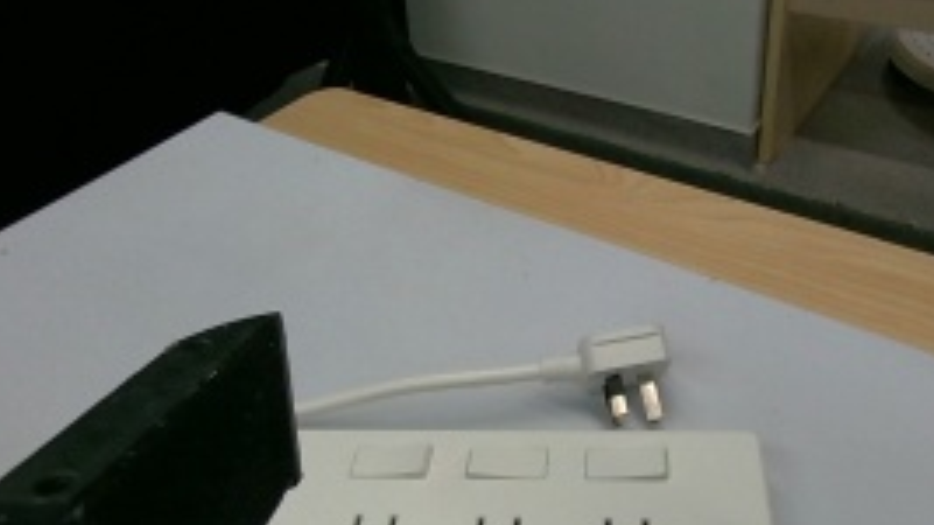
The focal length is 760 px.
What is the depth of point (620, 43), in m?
1.504
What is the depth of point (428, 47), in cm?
174.0
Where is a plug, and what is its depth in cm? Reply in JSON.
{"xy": [620, 355], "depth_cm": 30.3}
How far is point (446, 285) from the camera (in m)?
0.394
